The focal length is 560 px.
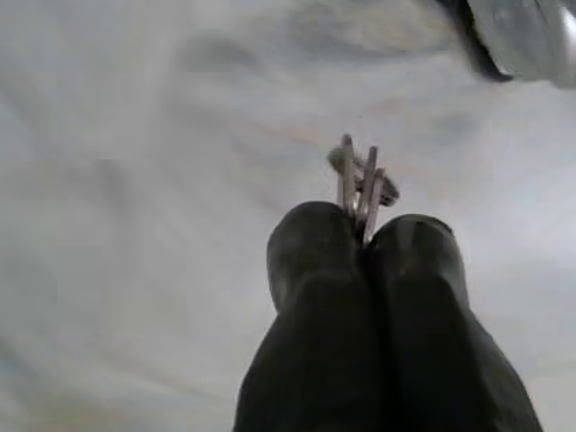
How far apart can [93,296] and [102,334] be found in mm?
62

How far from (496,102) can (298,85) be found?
21.1 cm

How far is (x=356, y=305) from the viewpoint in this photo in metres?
0.067

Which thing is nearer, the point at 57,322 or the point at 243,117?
the point at 243,117

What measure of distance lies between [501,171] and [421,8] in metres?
0.196

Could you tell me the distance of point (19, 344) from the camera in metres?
0.868

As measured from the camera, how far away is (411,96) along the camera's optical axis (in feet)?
1.908

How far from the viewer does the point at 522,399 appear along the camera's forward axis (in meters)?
0.063

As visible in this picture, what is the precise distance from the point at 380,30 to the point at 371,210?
502 mm

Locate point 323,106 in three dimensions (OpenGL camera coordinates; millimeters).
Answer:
(40, 118, -597)

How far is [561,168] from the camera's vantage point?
0.584m

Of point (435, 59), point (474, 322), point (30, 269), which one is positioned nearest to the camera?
point (474, 322)

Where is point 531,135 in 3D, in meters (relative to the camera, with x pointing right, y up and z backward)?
(0.264, 0.087, -0.577)

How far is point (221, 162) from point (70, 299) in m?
0.362

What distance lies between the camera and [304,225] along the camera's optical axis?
91 millimetres

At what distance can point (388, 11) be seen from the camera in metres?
0.555

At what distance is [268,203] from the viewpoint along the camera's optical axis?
2.130 ft

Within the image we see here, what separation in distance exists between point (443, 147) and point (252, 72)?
22.3 centimetres

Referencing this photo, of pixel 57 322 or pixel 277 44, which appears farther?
pixel 57 322

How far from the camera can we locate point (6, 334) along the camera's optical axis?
2.847ft

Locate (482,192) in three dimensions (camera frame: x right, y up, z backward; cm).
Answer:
(22.2, 2.6, -60.9)

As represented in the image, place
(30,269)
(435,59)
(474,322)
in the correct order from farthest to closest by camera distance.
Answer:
(30,269), (435,59), (474,322)

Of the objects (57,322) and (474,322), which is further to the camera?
(57,322)
